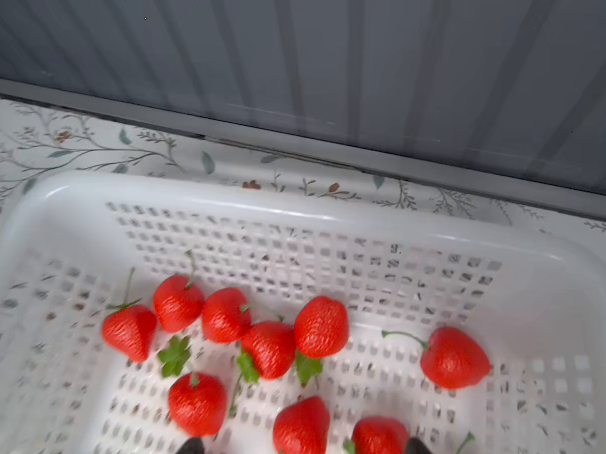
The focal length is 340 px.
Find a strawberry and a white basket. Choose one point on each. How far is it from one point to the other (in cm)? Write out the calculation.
Strawberry: at (455, 364), depth ≈ 21.8 cm
White basket: at (35, 434), depth ≈ 22.3 cm
Difference in the image plane ≈ 27.5 cm
Depth difference = 22.3 - 21.8 = 0.5 cm
Distance = sqrt(difference in the image plane^2 + depth difference^2) = sqrt(27.5^2 + 0.5^2) = 27.5 cm
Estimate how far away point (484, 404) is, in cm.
23.3
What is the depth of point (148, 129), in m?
0.369
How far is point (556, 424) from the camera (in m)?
0.187
